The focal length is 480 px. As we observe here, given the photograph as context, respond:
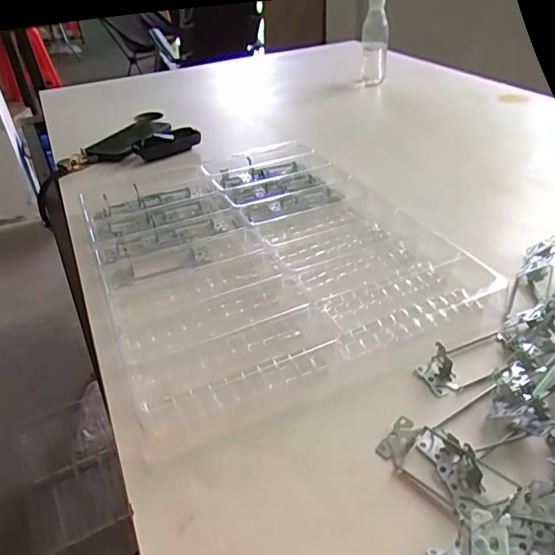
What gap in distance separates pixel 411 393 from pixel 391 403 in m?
0.020

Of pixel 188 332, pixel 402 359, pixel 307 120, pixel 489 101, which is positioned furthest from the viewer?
pixel 307 120

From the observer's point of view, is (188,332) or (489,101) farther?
(489,101)

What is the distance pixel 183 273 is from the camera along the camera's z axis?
1.742 feet

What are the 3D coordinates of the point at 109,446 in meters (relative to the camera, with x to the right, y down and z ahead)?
(-0.412, 0.414, 1.198)

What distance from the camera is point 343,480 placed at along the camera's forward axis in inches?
12.83

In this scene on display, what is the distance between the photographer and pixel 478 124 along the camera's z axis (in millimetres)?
858

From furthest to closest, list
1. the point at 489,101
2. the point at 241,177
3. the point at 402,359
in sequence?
the point at 489,101, the point at 241,177, the point at 402,359

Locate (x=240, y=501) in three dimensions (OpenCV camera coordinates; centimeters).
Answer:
(-2.4, 14.8, 32.1)

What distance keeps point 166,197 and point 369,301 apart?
354 millimetres

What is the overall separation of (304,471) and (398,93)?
0.912 metres

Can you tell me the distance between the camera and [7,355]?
1.526m

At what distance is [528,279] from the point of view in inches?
18.65

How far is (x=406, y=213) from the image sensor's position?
53.5cm

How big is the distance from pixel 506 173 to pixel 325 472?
0.493 metres

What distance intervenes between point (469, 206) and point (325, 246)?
195mm

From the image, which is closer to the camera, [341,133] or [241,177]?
[241,177]

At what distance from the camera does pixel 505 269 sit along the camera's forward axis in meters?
0.496

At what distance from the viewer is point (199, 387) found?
422 millimetres

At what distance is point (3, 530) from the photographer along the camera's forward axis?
1052mm

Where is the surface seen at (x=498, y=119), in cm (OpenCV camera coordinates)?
(40.3, -28.9, 87.6)

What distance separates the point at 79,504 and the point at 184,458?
2.947ft
